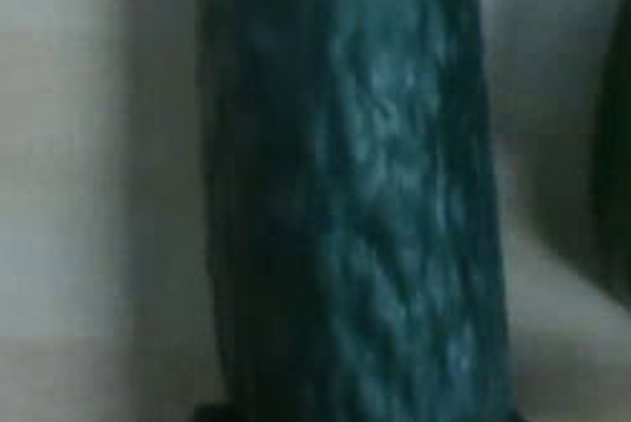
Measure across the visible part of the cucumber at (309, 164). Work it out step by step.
Actual size ≈ 3.1 cm
Endpoints: (206, 170), (490, 154)
Size in pixels = √((490 - 206)² + (170 - 154)²) = 284 px
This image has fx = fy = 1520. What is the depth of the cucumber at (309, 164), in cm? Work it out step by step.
Distance from the camera = focal length × actual size / size in pixels = 1520 × 3.1 / 284 = 16.6 cm
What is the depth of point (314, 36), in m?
0.16
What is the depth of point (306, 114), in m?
0.16
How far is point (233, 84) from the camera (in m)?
0.17
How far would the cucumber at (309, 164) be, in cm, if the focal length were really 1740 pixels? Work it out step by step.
Distance from the camera = focal length × actual size / size in pixels = 1740 × 3.1 / 284 = 19.0 cm
